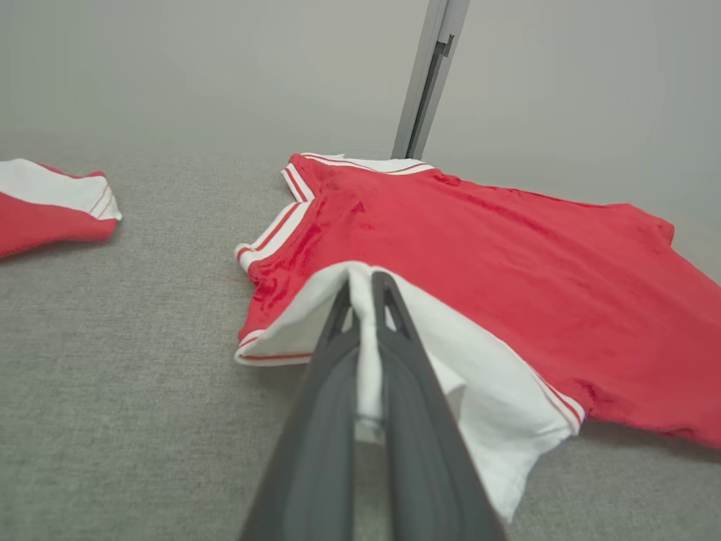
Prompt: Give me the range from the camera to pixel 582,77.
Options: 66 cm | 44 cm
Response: 66 cm

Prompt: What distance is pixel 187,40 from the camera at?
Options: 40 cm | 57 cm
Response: 57 cm

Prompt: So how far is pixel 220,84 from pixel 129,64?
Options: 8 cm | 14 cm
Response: 14 cm

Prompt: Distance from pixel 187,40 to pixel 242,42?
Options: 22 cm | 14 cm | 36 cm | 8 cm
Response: 8 cm

